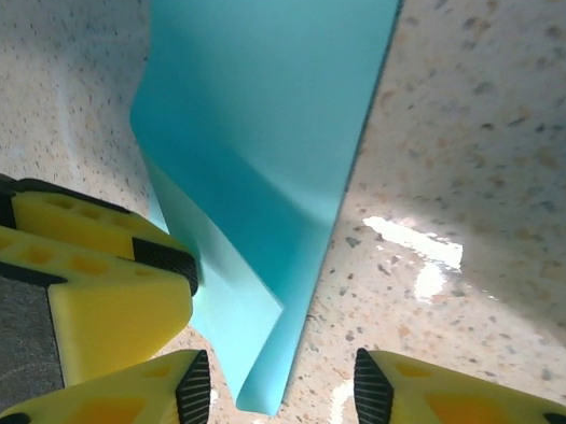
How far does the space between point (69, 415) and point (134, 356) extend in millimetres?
49

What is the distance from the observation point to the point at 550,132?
84mm

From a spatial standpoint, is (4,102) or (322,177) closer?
(322,177)

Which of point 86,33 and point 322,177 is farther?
point 86,33

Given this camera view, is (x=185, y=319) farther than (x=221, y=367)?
No

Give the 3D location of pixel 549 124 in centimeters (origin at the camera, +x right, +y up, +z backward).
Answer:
(5.3, 1.7, -8.4)

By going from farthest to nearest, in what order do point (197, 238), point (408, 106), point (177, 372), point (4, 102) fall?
point (4, 102) → point (197, 238) → point (408, 106) → point (177, 372)

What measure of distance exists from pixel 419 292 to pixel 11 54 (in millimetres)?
265

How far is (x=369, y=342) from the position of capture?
0.133m

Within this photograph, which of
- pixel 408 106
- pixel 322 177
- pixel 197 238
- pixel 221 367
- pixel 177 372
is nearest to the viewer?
pixel 177 372

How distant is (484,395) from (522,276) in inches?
1.52

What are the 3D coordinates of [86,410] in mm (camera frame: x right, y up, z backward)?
(-32, -32, -67)

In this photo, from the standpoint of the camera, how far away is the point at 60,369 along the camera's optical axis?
9.8 cm

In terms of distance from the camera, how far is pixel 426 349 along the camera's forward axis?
0.120m

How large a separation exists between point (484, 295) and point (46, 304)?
0.103 metres

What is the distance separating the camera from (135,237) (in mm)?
136

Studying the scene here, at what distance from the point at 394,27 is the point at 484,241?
2.14 inches

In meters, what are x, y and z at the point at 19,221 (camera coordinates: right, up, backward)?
(-0.084, -0.003, -0.132)

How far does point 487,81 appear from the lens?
88mm

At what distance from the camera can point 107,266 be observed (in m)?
0.113

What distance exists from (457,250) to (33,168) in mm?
278

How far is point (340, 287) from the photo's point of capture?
13.4cm

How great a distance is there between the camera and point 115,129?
193mm
